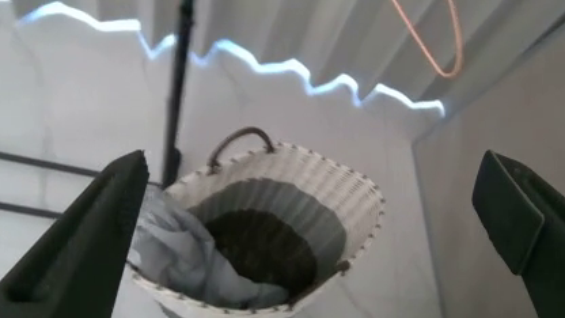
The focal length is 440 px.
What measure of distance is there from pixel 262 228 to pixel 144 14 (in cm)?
81.5

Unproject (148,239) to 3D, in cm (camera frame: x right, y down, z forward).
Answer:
(-22.7, 13.7, 74.1)

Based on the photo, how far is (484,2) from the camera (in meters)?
1.362

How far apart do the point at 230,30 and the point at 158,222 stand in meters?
0.953

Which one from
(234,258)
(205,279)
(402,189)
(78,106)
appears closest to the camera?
(205,279)

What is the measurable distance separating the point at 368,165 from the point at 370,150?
0.067m

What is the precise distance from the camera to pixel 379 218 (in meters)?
0.912

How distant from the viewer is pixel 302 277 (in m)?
1.164

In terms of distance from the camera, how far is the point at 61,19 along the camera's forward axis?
4.884ft

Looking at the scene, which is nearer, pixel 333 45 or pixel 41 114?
pixel 41 114

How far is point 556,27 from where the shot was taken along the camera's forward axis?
1.410 metres

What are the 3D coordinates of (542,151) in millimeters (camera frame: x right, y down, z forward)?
(691, -20, 1170)

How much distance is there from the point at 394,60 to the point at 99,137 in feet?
3.322

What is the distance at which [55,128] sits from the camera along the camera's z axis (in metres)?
1.296

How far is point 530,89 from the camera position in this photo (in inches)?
49.88

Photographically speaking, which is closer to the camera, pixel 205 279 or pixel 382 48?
pixel 205 279

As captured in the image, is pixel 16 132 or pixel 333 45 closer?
pixel 16 132

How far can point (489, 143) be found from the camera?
4.385 ft

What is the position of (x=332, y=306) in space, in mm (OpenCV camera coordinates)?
(143, 426, 1257)

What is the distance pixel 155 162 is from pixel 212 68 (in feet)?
1.429

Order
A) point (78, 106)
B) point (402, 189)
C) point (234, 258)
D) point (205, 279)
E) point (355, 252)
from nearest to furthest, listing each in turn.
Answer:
point (355, 252) → point (205, 279) → point (234, 258) → point (78, 106) → point (402, 189)

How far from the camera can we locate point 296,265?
3.875 feet

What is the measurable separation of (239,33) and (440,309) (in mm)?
1122
